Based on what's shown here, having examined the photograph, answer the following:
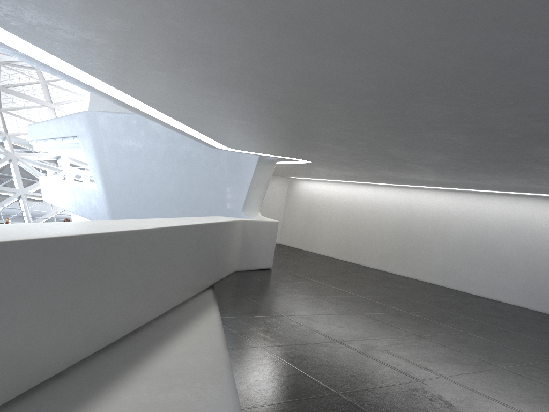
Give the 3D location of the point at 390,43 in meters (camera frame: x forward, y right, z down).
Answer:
(4.13, 1.00, -1.41)

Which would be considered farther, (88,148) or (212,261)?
(88,148)

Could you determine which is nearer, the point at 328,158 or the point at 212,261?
the point at 212,261

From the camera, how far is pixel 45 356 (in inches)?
213

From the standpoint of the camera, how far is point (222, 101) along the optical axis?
7354mm

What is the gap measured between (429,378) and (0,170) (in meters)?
49.6

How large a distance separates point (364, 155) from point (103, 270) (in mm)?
7784

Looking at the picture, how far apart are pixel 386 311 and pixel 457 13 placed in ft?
32.5

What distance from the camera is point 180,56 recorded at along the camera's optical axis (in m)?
5.25

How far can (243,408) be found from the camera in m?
5.45

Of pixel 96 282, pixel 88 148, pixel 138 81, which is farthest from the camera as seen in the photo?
pixel 88 148

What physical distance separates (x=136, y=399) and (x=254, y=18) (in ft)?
14.3

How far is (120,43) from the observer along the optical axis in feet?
16.5

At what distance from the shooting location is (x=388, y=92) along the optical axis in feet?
18.7

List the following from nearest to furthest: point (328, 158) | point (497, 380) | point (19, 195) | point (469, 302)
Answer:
point (497, 380) → point (328, 158) → point (469, 302) → point (19, 195)

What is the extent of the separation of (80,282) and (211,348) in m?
2.62

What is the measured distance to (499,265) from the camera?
17222 mm

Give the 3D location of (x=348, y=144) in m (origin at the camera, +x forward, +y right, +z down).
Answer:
(10.64, 1.65, -1.37)

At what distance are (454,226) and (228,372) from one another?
14.4 metres

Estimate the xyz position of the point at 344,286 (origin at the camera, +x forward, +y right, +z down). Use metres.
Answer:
(15.31, 2.25, 2.60)

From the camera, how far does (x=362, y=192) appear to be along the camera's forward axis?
75.2ft

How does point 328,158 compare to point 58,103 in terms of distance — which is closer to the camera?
point 328,158

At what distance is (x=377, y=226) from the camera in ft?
72.1
